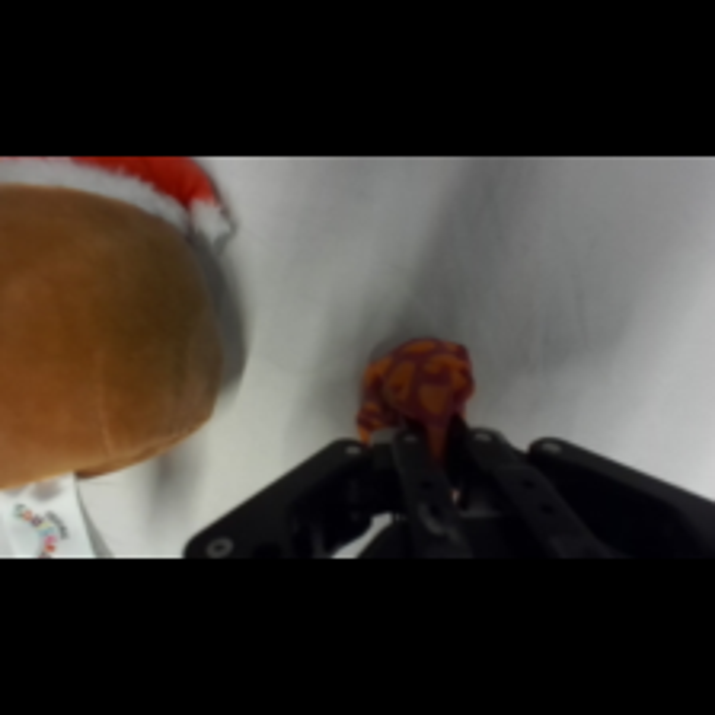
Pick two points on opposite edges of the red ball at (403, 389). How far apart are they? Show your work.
Actual size ~ 4.2 cm
Endpoints: (362, 381), (465, 403)
Size in pixels = sqrt((465 - 362)**2 + (403 - 381)**2) = 105 px
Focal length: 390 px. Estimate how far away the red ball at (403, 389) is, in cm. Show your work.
Distance from the camera = focal length * actual size / size in pixels = 390 * 4.2 / 105 = 15.6 cm
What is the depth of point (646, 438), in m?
0.19
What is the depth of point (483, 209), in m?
0.16
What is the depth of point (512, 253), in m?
0.17
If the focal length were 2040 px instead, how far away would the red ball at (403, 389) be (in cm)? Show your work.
Distance from the camera = focal length * actual size / size in pixels = 2040 * 4.2 / 105 = 81.6 cm
